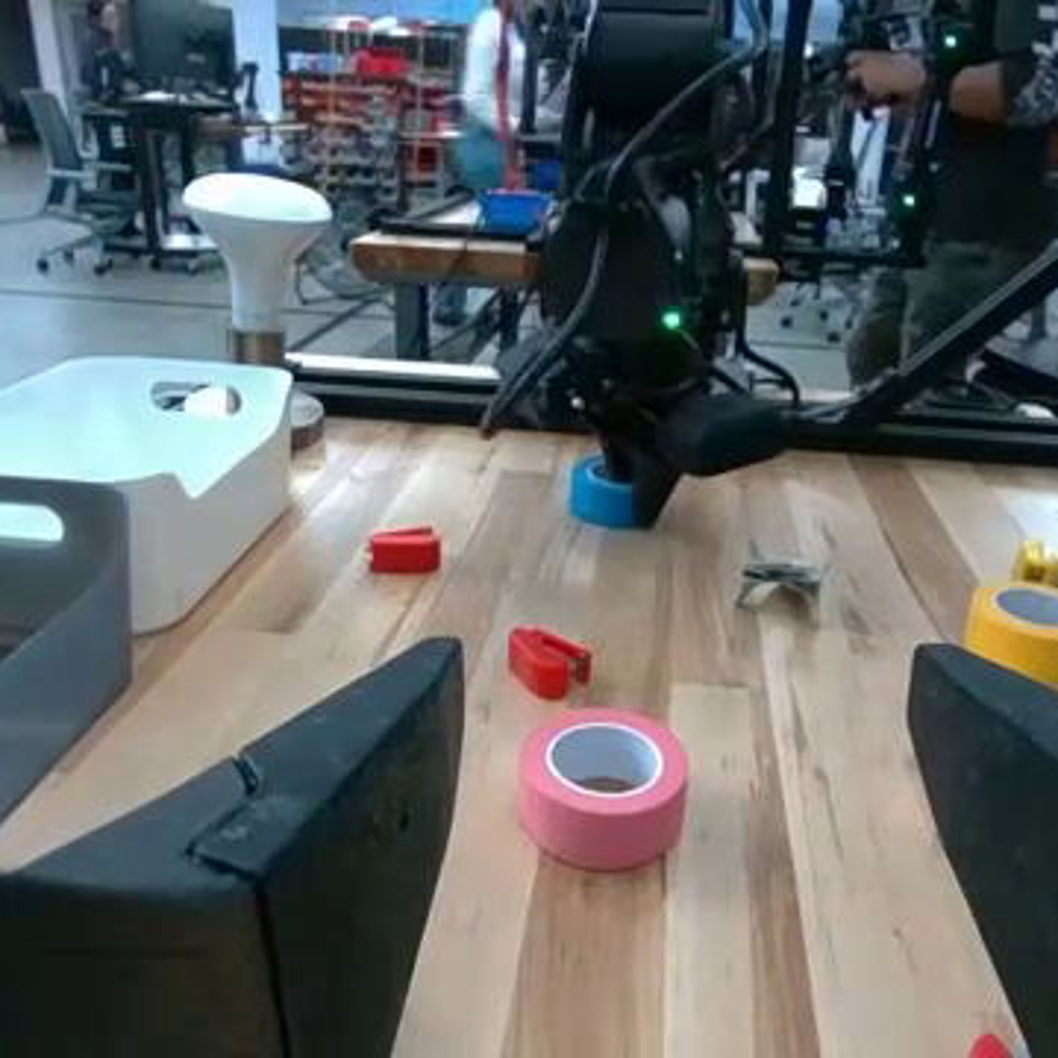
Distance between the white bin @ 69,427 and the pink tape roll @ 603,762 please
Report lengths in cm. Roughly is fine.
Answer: approximately 39cm
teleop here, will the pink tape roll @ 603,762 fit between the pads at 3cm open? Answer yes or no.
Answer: no
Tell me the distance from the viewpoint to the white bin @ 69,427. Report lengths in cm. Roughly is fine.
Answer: approximately 53cm
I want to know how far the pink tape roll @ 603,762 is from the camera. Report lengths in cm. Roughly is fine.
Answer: approximately 35cm
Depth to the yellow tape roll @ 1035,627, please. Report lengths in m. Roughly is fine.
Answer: approximately 0.44m
